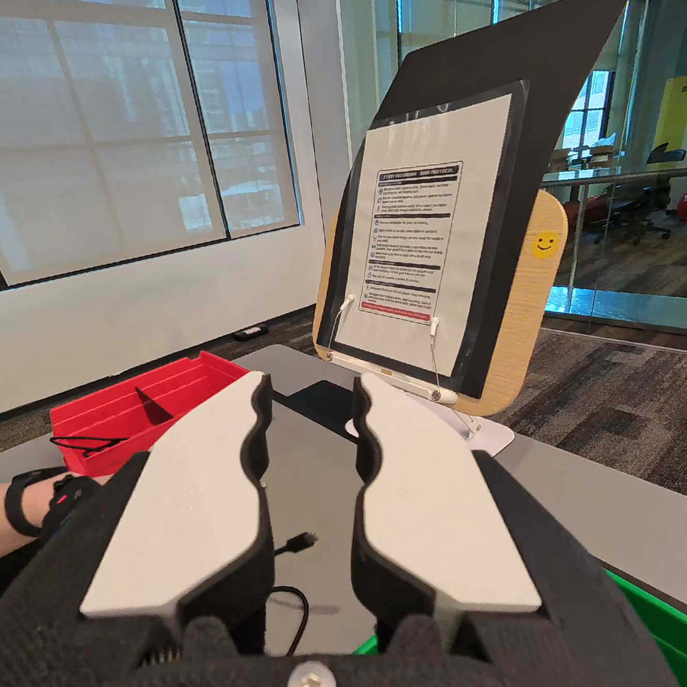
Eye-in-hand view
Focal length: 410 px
distance camera the surface at (x=287, y=597)
In millimetres, please. Say it as you would aloud.
Answer:
Three hundred ninety-four millimetres
From this vantage point, how far off is the surface at (x=309, y=260), in millimetres? Say it as you would aloud.
Answer:
Three thousand eight hundred eighty-two millimetres
So is the surface at (x=617, y=570) further from the camera than 200 millimetres, would you say?
Answer:
Yes
What's the front-to-back distance from the surface at (x=23, y=60) to the surface at (x=617, y=191), relative to the camera, in millimetres? Say it as you would aloud.
Answer:
Two thousand seven hundred twenty-one millimetres
Tell me the distance from the viewpoint to the surface at (x=430, y=222). In millimetres, please. Say it as you would aloud.
Answer:
Five hundred nineteen millimetres
What's the camera depth reading for the surface at (x=67, y=492), in millimetres? Say it as you would aloud.
Answer:
Two hundred ninety millimetres
Measure the surface at (x=617, y=570) to the surface at (x=23, y=60), straight line. In millimetres, please. Say it as you would aloud.
Answer:
Three thousand three hundred sixty-eight millimetres
